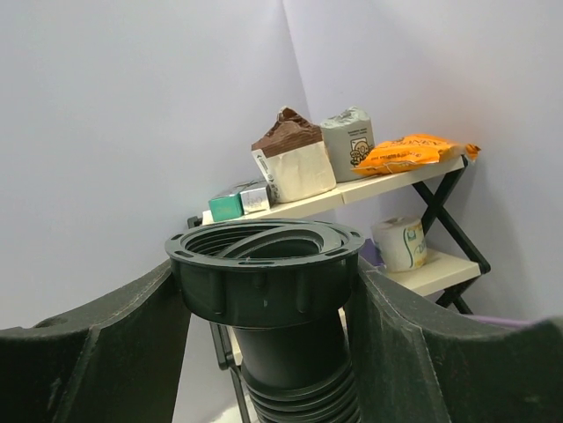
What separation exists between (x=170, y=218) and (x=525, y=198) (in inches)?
28.09

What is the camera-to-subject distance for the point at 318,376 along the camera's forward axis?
0.114 m

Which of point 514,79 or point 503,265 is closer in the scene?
point 514,79

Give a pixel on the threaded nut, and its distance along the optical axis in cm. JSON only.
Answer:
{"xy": [265, 274], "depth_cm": 9.3}

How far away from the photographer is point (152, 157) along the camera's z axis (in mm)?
694

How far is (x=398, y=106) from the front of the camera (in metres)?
0.796

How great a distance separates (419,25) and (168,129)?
1.848 feet

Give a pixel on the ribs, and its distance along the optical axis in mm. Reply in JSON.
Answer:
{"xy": [299, 391], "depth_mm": 114}

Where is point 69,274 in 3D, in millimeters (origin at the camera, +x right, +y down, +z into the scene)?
(-381, 104, 604)

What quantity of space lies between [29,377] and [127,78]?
2.408ft

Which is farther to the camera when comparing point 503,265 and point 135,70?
point 503,265

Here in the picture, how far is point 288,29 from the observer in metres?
0.934

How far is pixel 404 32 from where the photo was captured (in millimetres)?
732

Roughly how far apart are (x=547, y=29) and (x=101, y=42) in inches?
30.82

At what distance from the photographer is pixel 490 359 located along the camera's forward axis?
0.152 ft

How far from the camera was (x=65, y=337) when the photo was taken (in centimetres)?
6.1

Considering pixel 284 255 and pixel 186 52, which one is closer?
pixel 284 255

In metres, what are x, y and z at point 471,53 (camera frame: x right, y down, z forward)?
(0.360, -0.311, 0.654)

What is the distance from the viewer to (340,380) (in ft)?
0.382
